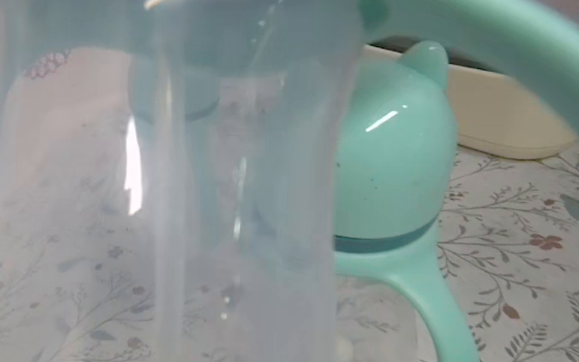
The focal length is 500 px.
Question: Tell me the distance from the viewpoint to the spot at pixel 474,192.
A: 9.4 inches
B: 19.6 inches
Answer: B: 19.6 inches

Question: Is the spot at pixel 486,317 or is the spot at pixel 374,152 the farther one from the camera?
A: the spot at pixel 486,317
B: the spot at pixel 374,152
Answer: A: the spot at pixel 486,317

Question: In this photo, does the spot at pixel 536,281 lie less than 8.9 inches from the point the shot was taken from?
A: Yes
B: No
Answer: B: No

Question: From the spot at pixel 474,192, how far is the spot at pixel 536,281?
A: 6.2 inches
B: 3.9 inches
Answer: B: 3.9 inches

Question: Any idea how far the spot at pixel 568,329 is from the spot at pixel 447,315?
A: 7.1 inches
B: 15.7 inches
Answer: A: 7.1 inches

